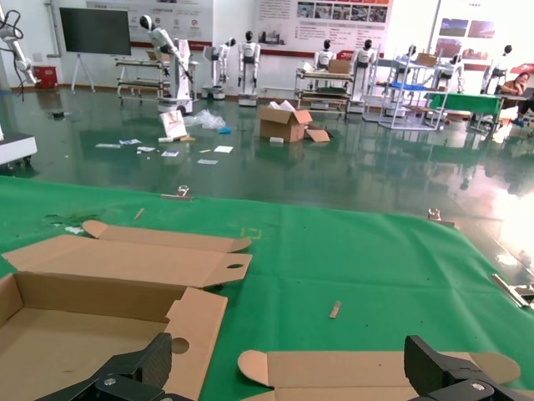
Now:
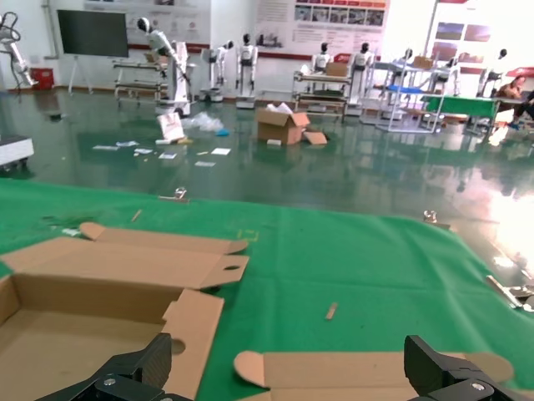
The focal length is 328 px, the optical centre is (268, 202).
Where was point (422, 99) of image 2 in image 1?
[426, 96]
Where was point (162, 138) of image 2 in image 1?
[164, 136]
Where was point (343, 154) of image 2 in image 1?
[346, 152]
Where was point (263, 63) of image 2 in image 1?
[265, 61]
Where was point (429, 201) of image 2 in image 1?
[432, 199]
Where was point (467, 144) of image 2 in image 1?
[471, 142]
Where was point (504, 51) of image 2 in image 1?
[509, 47]
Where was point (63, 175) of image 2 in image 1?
[66, 173]
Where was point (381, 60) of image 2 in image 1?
[384, 57]
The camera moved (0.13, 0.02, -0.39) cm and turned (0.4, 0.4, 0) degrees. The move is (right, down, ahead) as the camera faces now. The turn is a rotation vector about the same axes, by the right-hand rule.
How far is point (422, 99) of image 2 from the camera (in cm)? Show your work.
In image 1: (426, 96)
Lens distortion: small
With the camera's turn undone = (426, 96) rotated by (-0.4, -0.4, 0) degrees = (423, 99)
Disparity in x = 423 - 422 = 1 px, too small to triangulate
Depth by eye: about 495.9 cm
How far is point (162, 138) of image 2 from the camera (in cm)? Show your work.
In image 1: (164, 136)
Lens distortion: small
With the camera's turn undone = (164, 136) rotated by (-0.4, -0.4, 0) degrees = (162, 138)
Disparity in x = 162 - 162 = 0 px, too small to triangulate
Depth by eye: about 403.8 cm
